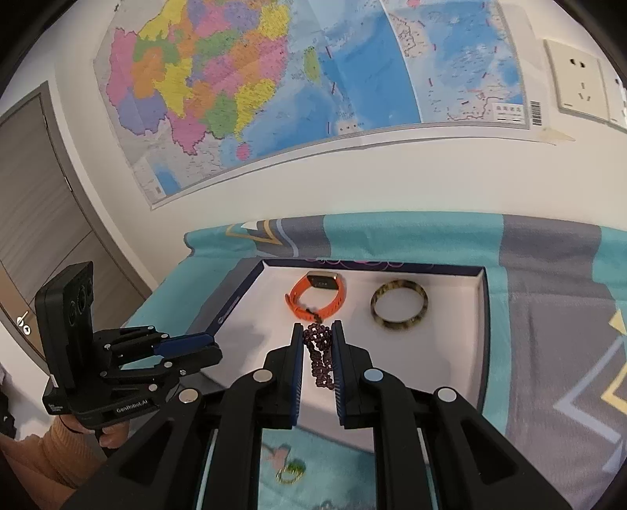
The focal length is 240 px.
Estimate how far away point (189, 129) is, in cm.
35.7
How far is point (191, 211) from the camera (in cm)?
53.9
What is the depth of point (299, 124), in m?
0.280
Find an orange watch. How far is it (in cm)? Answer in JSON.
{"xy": [314, 278], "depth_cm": 29.5}
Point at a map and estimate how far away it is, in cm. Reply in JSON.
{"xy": [210, 87], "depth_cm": 27.7}
